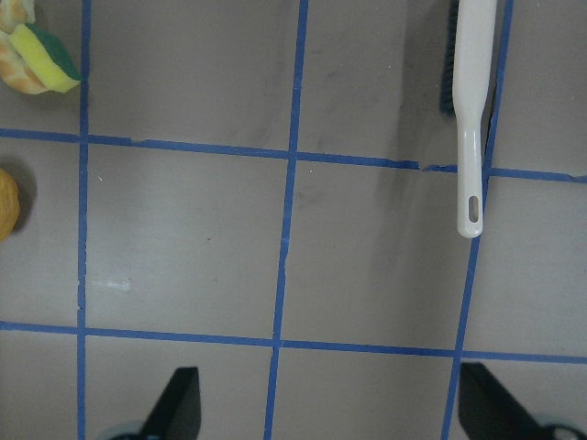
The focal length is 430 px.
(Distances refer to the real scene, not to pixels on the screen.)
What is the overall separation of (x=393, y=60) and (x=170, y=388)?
458mm

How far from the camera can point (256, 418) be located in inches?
22.05

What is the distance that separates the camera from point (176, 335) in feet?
1.76

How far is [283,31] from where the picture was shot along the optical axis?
48.1cm

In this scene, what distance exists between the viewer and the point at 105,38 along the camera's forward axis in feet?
1.56

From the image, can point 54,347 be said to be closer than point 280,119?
No

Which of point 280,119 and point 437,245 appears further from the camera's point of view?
point 437,245

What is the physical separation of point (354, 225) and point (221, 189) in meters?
0.17

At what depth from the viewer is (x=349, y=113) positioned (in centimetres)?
49.9

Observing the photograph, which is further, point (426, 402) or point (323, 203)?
point (426, 402)

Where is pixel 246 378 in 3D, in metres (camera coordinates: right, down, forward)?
(-0.063, 0.202, 0.550)

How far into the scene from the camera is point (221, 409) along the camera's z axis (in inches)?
21.90

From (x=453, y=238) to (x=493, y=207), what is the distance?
0.06 metres

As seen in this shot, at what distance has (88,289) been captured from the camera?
1.717 ft

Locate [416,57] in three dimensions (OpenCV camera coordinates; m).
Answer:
(0.141, -0.190, 0.492)

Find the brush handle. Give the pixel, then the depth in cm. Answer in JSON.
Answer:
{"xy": [476, 109], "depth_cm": 44.9}

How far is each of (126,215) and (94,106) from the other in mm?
130

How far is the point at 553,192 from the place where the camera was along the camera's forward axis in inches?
20.63
